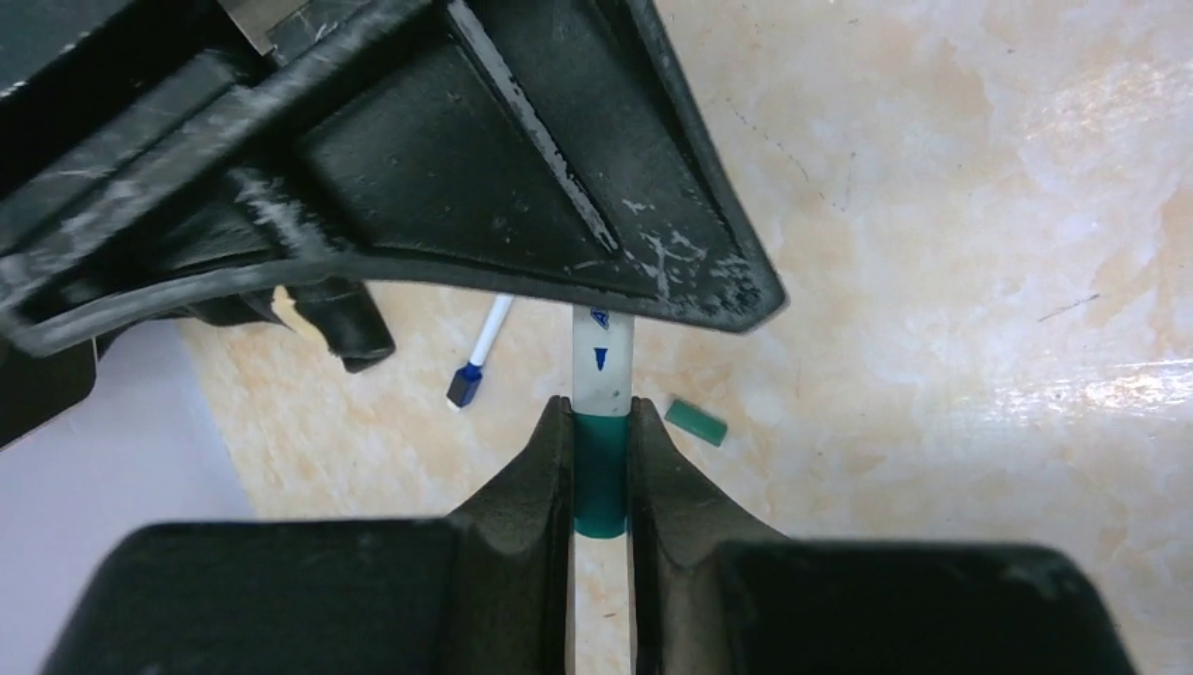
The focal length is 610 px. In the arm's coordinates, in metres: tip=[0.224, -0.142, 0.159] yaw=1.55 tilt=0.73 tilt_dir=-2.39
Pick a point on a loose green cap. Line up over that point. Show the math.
Loose green cap: pixel (695, 421)
Spot straight below the gripper: (785, 278)
Gap right in the picture ≈ -0.033 m
Gap up in the picture ≈ -0.076 m
Picture right, in the arm's axes = (cos(yaw), sin(yaw)) = (cos(1.55), sin(1.55)) = (0.021, 1.000)
Picture up, in the arm's axes = (-sin(yaw), cos(yaw)) = (-1.000, 0.021)
Move = gap right × picture right + gap up × picture up = -0.033 × (0.021, 1.000) + (-0.076) × (-1.000, 0.021) = (0.075, -0.035) m
Goal = tip + move = (0.224, -0.142) + (0.075, -0.035) = (0.299, -0.177) m
Distance to move = √(0.075² + (-0.035)²) = 0.083 m
Lined up before moving (within 0.02 m)? 0.083 ≥ 0.02, so no
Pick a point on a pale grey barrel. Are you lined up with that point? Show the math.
Pale grey barrel: pixel (602, 369)
Spot straight below the gripper: (785, 278)
Gap right in the picture ≈ 0.008 m, after correcting for the viewing angle (in raw pixels, the point is left of the landing spot)
Gap up in the picture ≈ 0.020 m, after correcting for the viewing angle (in raw pixels, the point is below the landing spot)
Picture right, in the arm's axes = (cos(yaw), sin(yaw)) = (cos(1.55), sin(1.55)) = (0.021, 1.000)
Picture up, in the arm's axes = (-sin(yaw), cos(yaw)) = (-1.000, 0.021)
Move = gap right × picture right + gap up × picture up = 0.008 × (0.021, 1.000) + 0.020 × (-1.000, 0.021) = (-0.020, 0.008) m
Goal = tip + move = (0.224, -0.142) + (-0.020, 0.008) = (0.204, -0.134) m
Distance to move = √((-0.020)² + 0.008²) = 0.022 m
Lined up (within 0.02 m)? 0.022 ≥ 0.02, so no
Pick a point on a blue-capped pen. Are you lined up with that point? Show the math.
Blue-capped pen: pixel (479, 359)
Spot straight below the gripper: (785, 278)
Gap right in the picture ≈ -0.170 m
Gap up in the picture ≈ -0.072 m
Picture right, in the arm's axes = (cos(yaw), sin(yaw)) = (cos(1.55), sin(1.55)) = (0.021, 1.000)
Picture up, in the arm's axes = (-sin(yaw), cos(yaw)) = (-1.000, 0.021)
Move = gap right × picture right + gap up × picture up = -0.170 × (0.021, 1.000) + (-0.072) × (-1.000, 0.021) = (0.068, -0.172) m
Goal = tip + move = (0.224, -0.142) + (0.068, -0.172) = (0.292, -0.314) m
Distance to move = √(0.068² + (-0.172)²) = 0.185 m
Lined up (within 0.02 m)? 0.185 ≥ 0.02, so no
